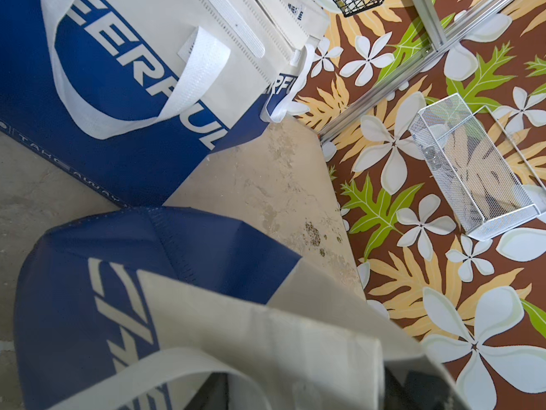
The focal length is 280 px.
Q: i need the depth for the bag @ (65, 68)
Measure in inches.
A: Roughly 9 inches
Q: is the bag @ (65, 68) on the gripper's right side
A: Nope
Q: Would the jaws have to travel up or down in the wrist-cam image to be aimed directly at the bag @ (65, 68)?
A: Up
